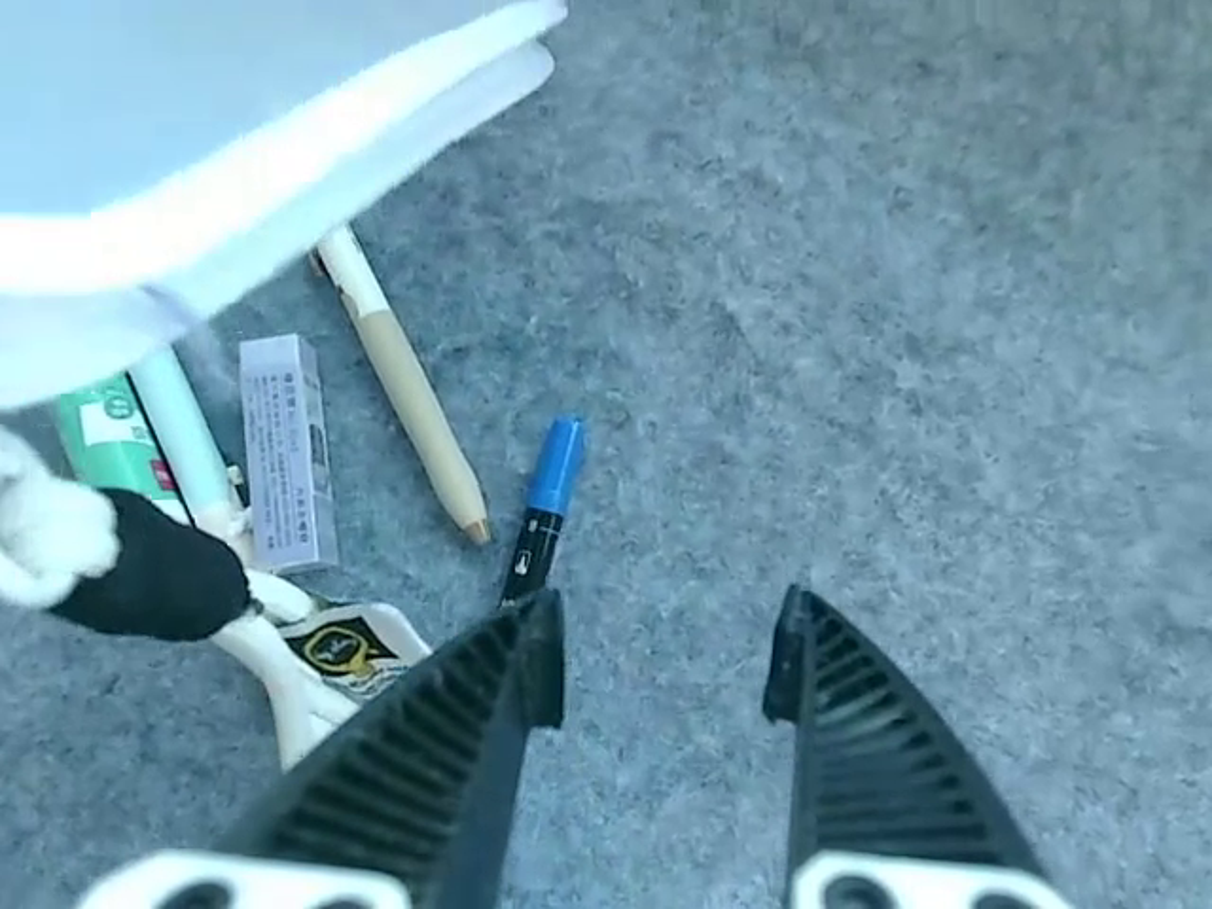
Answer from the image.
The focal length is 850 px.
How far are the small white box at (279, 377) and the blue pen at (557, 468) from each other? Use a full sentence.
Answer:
A string stretched from the small white box at (279, 377) to the blue pen at (557, 468) would measure 73mm.
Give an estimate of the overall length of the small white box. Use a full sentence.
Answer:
The longest measurement of the small white box is around 59mm.
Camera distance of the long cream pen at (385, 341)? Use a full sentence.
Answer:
From where the picture was taken, the long cream pen at (385, 341) is about 223mm away.
